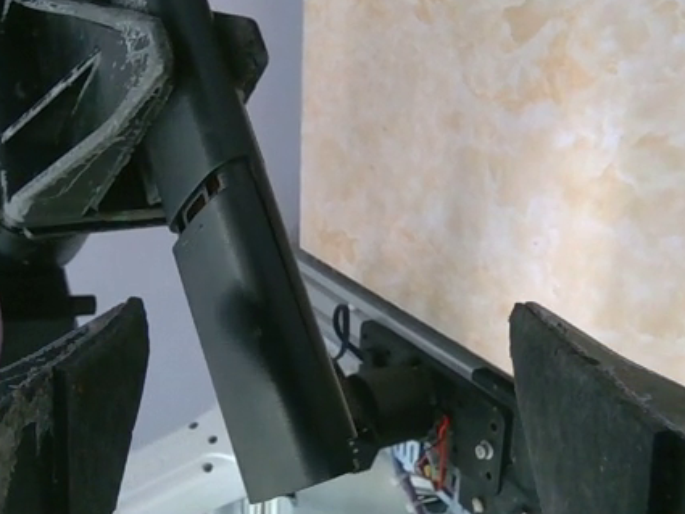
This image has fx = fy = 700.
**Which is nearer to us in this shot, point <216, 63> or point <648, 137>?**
point <216, 63>

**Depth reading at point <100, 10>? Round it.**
0.16 m

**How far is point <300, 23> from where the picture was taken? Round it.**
0.77 m

